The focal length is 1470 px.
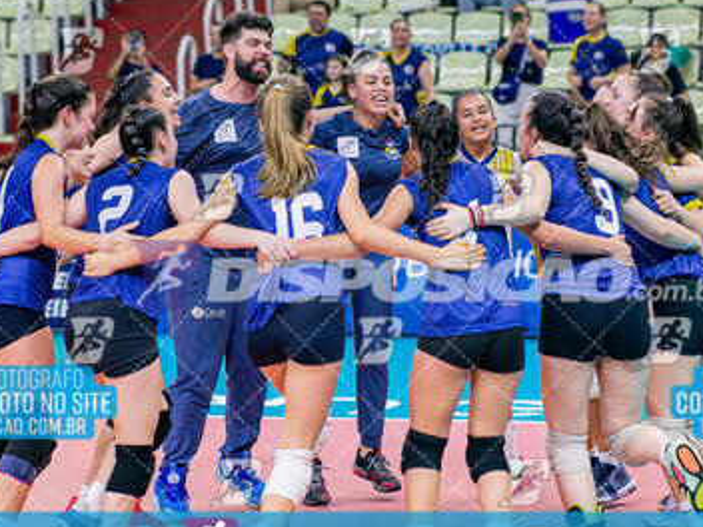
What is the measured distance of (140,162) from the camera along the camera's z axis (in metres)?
5.31

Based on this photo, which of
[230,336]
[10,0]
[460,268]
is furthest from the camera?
[10,0]

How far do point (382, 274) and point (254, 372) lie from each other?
0.76 m

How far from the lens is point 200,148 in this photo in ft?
21.9

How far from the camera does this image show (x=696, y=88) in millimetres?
14101

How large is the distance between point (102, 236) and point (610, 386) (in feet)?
6.42

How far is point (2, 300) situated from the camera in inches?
214

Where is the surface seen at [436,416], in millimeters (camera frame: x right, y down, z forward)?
(293, 527, 5098)

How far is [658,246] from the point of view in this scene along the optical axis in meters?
5.89

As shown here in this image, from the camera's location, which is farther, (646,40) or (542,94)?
(646,40)

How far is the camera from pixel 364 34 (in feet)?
49.9

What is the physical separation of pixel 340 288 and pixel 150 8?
12.8 meters

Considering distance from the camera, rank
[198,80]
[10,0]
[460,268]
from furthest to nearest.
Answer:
[10,0], [198,80], [460,268]

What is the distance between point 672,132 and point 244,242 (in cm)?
190

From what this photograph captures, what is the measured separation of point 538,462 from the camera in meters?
6.98

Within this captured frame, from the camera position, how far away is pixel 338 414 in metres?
9.49

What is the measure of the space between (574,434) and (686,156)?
4.72ft

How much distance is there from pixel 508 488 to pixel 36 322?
1.83 meters

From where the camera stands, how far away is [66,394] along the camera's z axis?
29.6 feet

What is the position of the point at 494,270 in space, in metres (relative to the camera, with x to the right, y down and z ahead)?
(0.50, 0.02, 5.17)

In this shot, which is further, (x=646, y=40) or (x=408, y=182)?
(x=646, y=40)

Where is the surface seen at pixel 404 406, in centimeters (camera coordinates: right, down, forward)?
(35, 93, 968)

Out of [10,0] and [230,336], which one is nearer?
[230,336]
